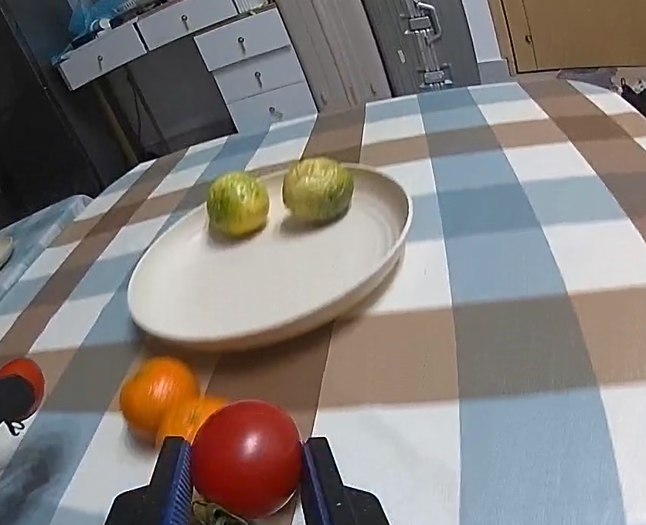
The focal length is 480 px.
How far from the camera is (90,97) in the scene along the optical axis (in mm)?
2215

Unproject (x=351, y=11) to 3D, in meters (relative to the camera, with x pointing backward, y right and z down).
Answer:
(-1.681, 0.145, -0.985)

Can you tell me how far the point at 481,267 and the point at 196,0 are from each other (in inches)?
78.34

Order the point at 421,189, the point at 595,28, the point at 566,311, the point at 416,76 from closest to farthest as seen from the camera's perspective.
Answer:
the point at 566,311 < the point at 421,189 < the point at 416,76 < the point at 595,28

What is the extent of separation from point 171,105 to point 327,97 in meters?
1.016

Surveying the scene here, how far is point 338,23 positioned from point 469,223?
1.677 metres

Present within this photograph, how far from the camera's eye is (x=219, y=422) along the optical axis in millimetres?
114

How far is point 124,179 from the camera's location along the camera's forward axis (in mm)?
679

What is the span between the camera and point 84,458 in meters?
0.226

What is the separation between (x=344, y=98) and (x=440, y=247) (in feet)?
5.685

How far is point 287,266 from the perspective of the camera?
0.321 meters

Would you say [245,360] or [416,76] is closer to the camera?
[245,360]

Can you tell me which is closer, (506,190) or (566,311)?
(566,311)

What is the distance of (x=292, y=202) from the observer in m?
0.337

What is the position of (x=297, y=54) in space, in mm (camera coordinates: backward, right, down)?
(-1829, -77, -861)

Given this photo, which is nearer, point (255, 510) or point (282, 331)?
point (255, 510)

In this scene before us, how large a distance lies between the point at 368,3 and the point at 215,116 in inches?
44.01

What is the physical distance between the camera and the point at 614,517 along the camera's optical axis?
0.130 m

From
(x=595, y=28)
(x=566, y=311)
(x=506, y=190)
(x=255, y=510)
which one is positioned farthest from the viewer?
(x=595, y=28)

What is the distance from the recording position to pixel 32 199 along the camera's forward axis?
7.709 ft

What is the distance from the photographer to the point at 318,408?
217 mm

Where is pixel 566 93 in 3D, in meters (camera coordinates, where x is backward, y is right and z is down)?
(-0.470, 0.282, -0.200)

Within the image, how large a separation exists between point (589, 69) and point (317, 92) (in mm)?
1399
